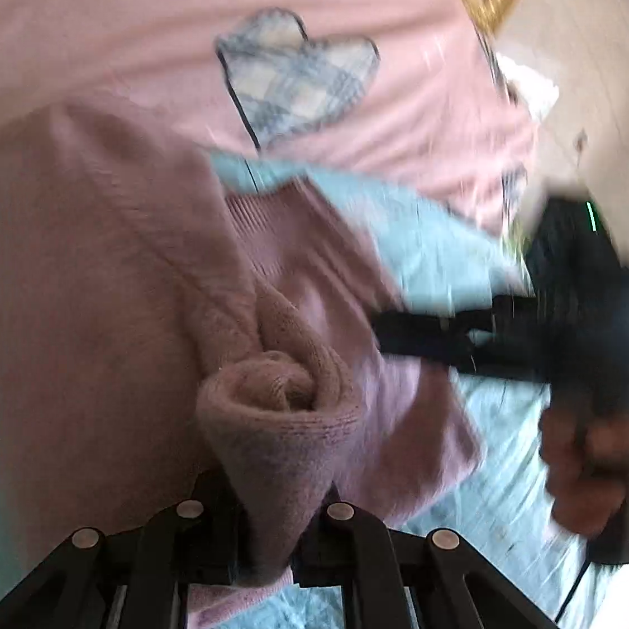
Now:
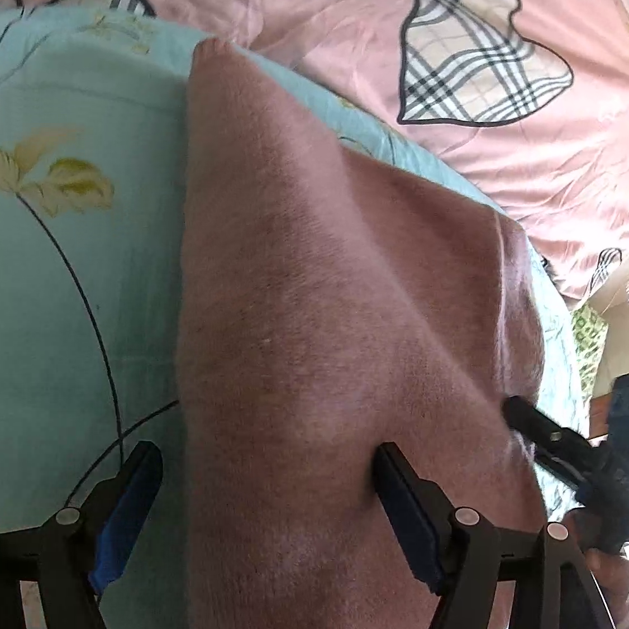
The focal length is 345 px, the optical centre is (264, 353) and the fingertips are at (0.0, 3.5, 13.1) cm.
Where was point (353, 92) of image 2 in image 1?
[214, 144]
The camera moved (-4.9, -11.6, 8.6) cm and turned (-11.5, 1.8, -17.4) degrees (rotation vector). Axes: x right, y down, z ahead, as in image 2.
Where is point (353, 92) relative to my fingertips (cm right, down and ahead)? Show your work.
In image 1: (214, 144)
Lens distortion: too large to triangulate
Depth ≈ 20.0 cm
Right of the camera ≈ 6.7 cm
Down from the camera ≈ -19.9 cm
From the fingertips = (right, down, depth) - fingertips = (6.7, -19.9, 20.0) - (0.0, 3.5, 13.1) = (6.7, -23.4, 6.9) cm
Between the fingers? no
